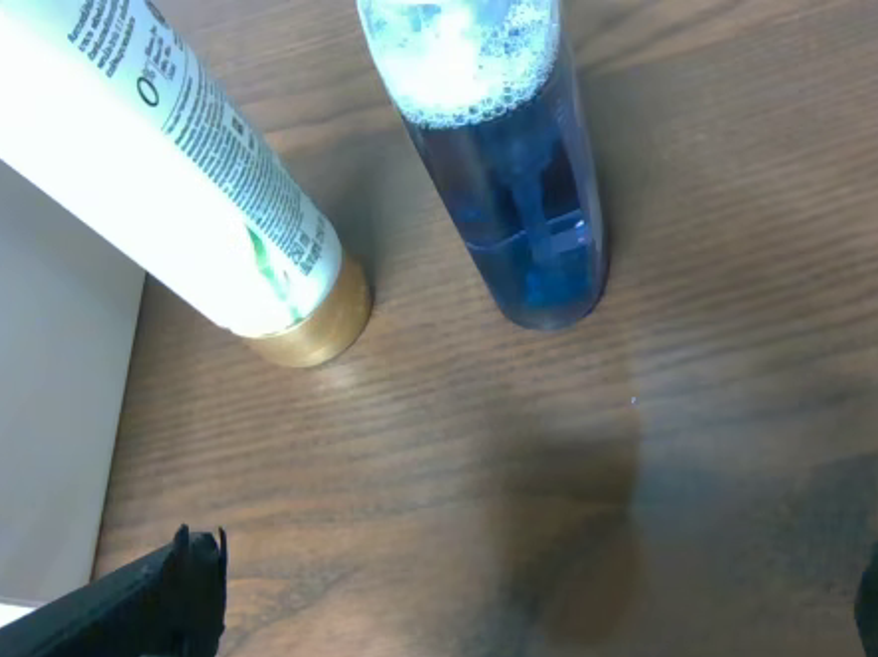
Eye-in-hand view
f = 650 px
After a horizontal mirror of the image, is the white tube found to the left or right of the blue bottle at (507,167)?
Right.
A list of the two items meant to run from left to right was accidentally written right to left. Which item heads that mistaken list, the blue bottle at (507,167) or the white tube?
The blue bottle.
